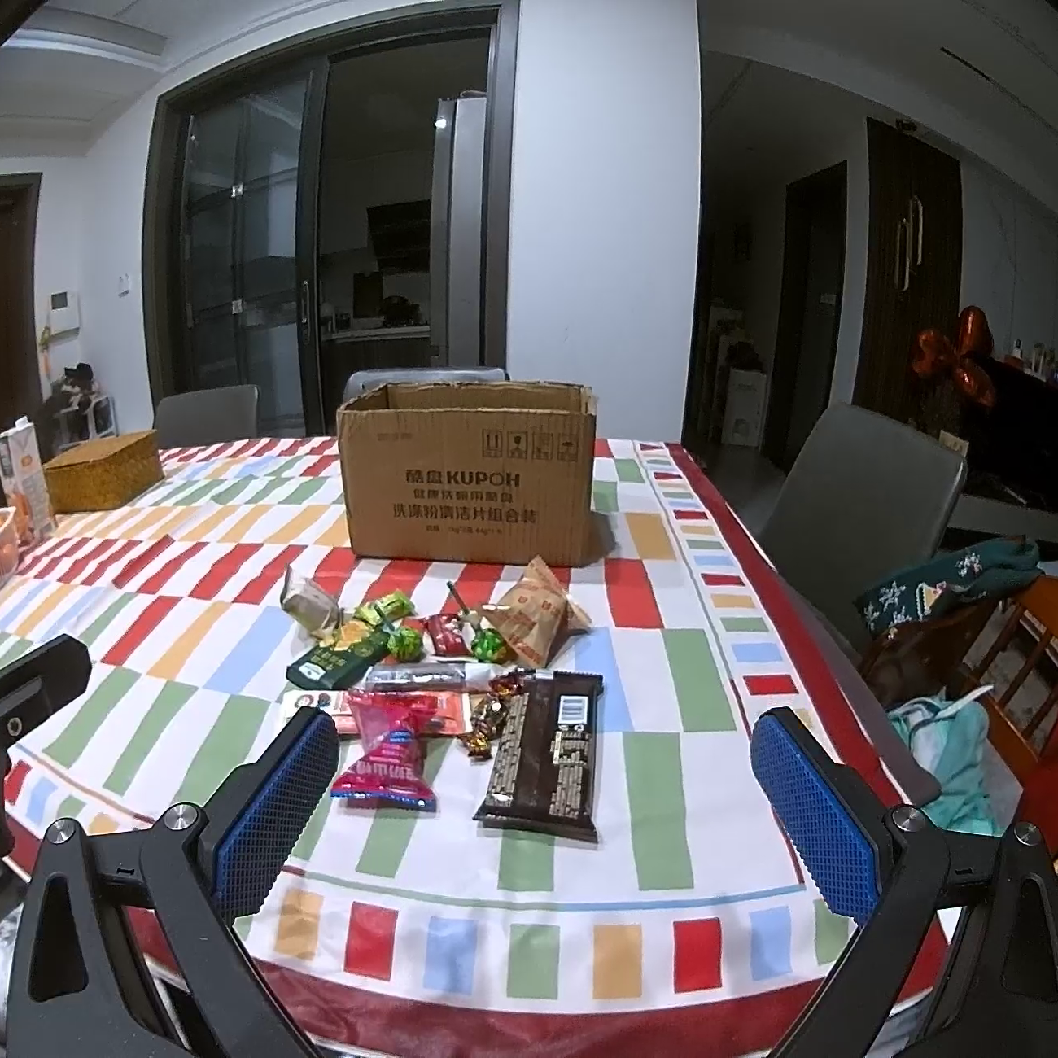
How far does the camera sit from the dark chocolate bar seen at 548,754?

approx. 26.5 centimeters

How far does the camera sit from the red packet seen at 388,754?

approx. 24.2 centimeters

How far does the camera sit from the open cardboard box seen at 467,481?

approx. 42.9 centimeters

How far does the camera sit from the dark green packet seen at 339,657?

approx. 33.1 centimeters

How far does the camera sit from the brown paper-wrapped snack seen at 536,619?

approx. 34.8 centimeters

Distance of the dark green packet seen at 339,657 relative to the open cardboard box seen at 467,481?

approx. 18.6 centimeters

